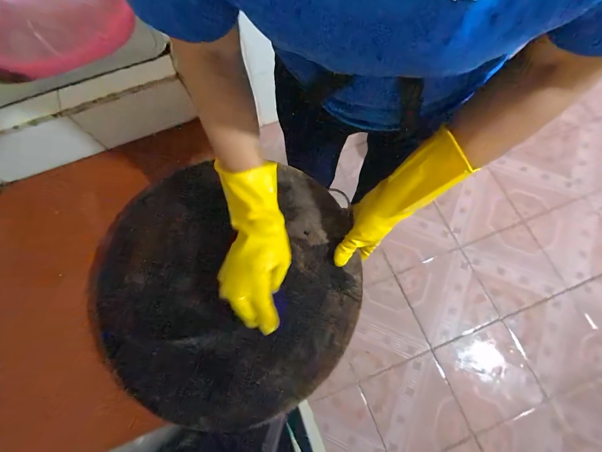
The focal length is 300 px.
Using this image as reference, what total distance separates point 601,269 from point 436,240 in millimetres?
641

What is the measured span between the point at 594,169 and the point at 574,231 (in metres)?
0.38

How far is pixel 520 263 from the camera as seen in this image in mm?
1228

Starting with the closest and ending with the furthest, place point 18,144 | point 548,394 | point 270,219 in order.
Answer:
1. point 270,219
2. point 18,144
3. point 548,394

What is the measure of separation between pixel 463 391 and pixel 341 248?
1.00m

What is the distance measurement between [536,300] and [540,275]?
0.346 ft

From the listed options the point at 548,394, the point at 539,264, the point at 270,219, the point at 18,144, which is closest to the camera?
the point at 270,219

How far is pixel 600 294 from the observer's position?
1.16 m

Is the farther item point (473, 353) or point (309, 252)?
point (473, 353)

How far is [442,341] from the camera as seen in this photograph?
1.14 m

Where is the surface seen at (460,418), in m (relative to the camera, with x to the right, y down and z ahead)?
(0.572, 0.693, 1.066)

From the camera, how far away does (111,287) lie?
48.2 cm

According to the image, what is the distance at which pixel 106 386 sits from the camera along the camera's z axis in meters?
0.61

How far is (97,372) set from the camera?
60.9cm

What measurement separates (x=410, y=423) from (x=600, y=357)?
2.421 feet

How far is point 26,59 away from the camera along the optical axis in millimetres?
588

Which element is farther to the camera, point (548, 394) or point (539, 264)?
point (539, 264)

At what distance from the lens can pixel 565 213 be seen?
1265 millimetres

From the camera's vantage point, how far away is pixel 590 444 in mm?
1021

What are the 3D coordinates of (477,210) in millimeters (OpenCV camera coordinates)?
(766, -68, 1285)

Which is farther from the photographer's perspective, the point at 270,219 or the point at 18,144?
the point at 18,144

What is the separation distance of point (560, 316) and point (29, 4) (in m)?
1.83

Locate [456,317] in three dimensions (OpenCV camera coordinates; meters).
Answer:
(0.615, 0.362, 1.171)
